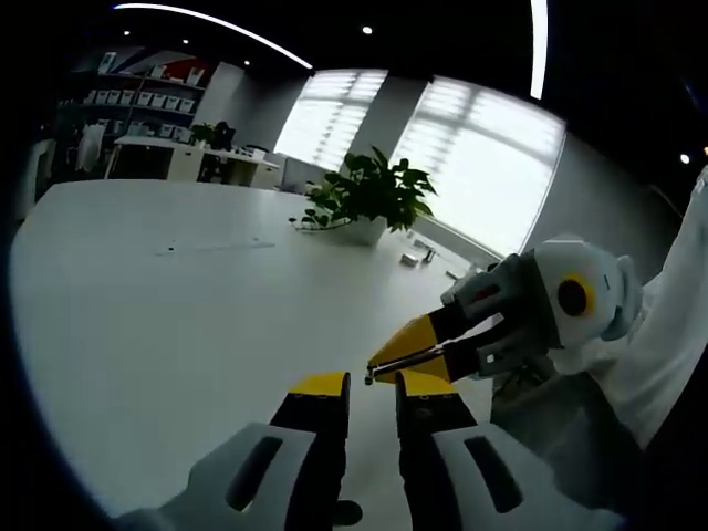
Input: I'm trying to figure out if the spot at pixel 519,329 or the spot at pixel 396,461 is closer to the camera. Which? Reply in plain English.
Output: That would be the spot at pixel 519,329.
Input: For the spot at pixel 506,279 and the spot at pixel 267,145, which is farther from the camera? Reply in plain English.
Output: The spot at pixel 267,145.
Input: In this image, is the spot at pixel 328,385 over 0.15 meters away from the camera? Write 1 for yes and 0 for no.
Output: 0
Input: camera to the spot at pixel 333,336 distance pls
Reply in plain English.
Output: That's 0.339 meters.
